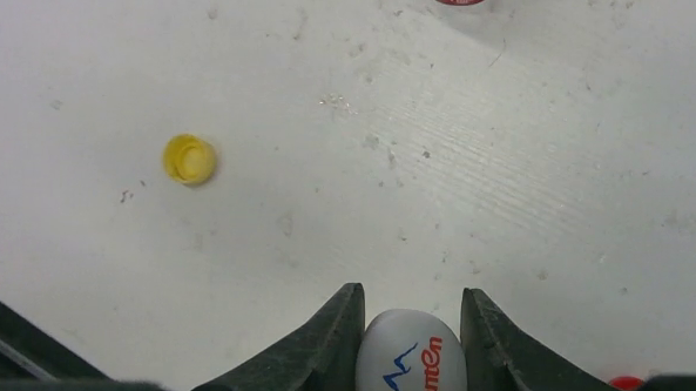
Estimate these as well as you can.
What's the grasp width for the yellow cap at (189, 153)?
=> 3.3 cm
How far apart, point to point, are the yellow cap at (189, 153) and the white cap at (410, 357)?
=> 25.3 cm
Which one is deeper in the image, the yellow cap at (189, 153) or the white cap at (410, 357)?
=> The yellow cap
